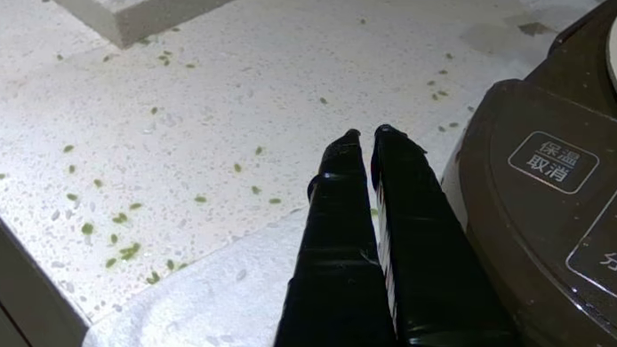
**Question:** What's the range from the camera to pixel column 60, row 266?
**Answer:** 38 cm.

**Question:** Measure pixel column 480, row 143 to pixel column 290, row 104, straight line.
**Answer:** 33 cm.

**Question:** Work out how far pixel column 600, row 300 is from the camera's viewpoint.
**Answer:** 14 cm.

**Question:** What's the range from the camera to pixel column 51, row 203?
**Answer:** 42 cm.

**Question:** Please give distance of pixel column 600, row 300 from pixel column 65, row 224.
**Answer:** 36 cm.

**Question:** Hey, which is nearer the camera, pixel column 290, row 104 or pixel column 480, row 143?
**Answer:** Pixel column 480, row 143.

